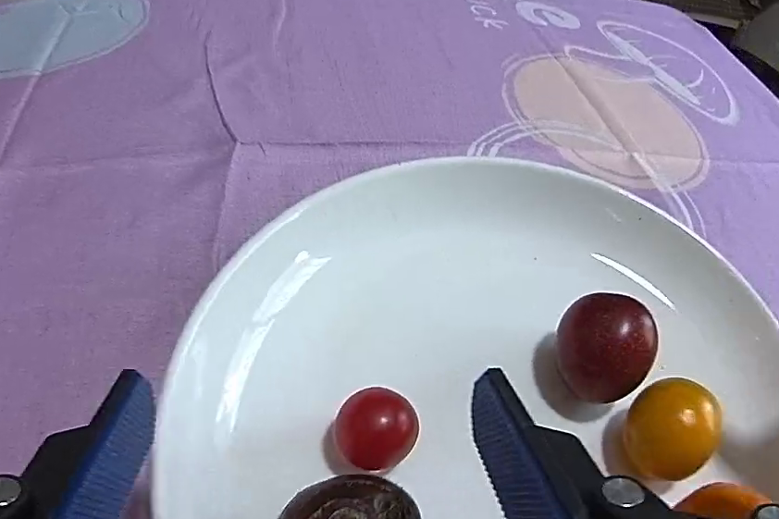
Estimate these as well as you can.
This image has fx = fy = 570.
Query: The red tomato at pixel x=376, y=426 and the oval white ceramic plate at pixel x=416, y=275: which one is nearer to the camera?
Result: The red tomato.
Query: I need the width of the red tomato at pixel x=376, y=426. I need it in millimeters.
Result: Approx. 26 millimeters.
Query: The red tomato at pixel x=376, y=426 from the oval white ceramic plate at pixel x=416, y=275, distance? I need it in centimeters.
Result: Approx. 8.1 centimeters.
